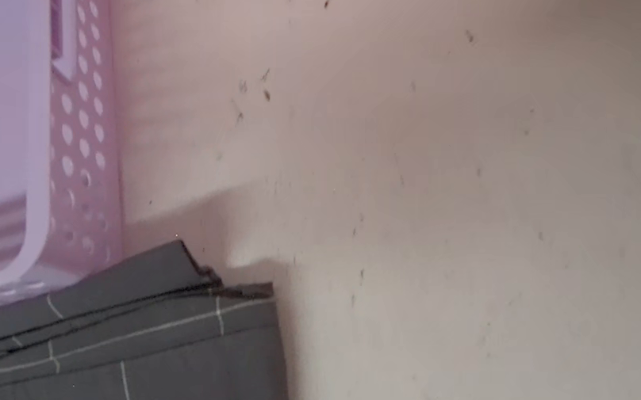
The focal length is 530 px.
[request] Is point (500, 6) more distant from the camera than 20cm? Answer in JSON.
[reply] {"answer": true}
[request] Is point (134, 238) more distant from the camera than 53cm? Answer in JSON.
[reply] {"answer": false}
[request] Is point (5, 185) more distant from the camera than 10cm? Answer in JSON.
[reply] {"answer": true}
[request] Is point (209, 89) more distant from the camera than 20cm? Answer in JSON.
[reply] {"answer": true}
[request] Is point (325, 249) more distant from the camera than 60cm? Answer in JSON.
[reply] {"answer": false}
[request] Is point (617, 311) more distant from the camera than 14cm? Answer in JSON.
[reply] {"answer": true}
